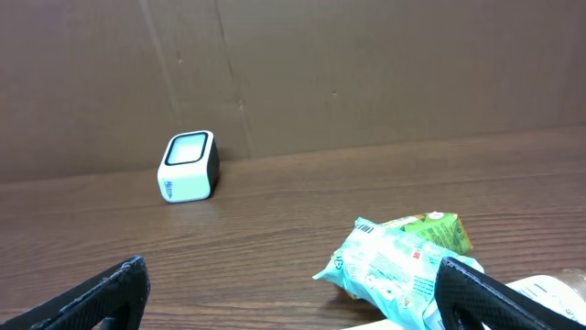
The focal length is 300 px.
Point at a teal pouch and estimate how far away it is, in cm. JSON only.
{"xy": [398, 266], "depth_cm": 24.8}
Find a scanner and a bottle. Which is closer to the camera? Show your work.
Scanner: at (188, 167), depth ≈ 51.1 cm
Bottle: at (549, 291), depth ≈ 22.1 cm
Comparison: 22.1 < 51.1
Closer: bottle
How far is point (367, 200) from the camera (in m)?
0.447
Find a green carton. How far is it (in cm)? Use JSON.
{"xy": [438, 229], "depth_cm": 29.0}
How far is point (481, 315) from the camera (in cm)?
7.3
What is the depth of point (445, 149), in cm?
55.2
